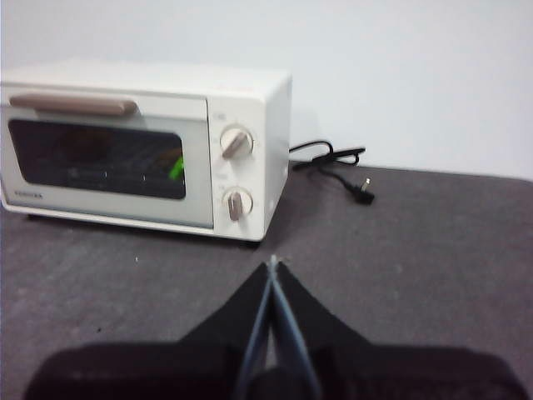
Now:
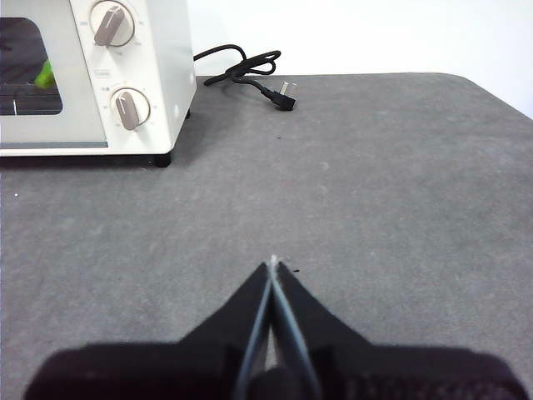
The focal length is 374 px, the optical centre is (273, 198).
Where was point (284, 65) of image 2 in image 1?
[367, 155]
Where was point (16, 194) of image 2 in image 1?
[136, 258]
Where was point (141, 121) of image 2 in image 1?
[243, 214]
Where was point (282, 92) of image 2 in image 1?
[363, 188]
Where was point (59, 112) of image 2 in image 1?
[181, 198]
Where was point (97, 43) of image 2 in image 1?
[222, 157]
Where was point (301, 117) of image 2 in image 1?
[378, 213]
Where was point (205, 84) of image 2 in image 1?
[293, 169]
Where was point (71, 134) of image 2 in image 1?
[187, 216]
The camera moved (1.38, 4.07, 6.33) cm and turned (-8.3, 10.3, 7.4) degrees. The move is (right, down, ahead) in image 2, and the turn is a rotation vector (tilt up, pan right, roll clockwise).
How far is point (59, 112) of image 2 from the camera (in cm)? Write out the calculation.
In image 1: (181, 198)
Lens distortion: small
With the camera's turn undone = (181, 198) rotated by (8.3, -10.3, -7.4) degrees = (102, 159)
Shift in y = 159 - 112 = 47 px
Pixels from centre = 159 - 198 = -39 px
Depth = (focal length * move down - pixels from centre * move ahead) / shift = (374 * 4.07 - (-39) * 6.33) / 47 = (1522.18 - (-246.87)) / 47 = 1769.05 / 47 = 37.6 cm
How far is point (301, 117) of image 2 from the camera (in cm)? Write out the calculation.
In image 1: (378, 213)
Lens distortion: small
With the camera's turn undone = (378, 213) rotated by (8.3, -10.3, -7.4) degrees = (306, 150)
Shift in y = 150 - 117 = 33 px
Pixels from centre = 150 - 198 = -48 px
Depth = (focal length * move down - pixels from centre * move ahead) / shift = (374 * 4.07 - (-48) * 6.33) / 33 = (1522.18 - (-303.84)) / 33 = 1826.02 / 33 = 55.3 cm
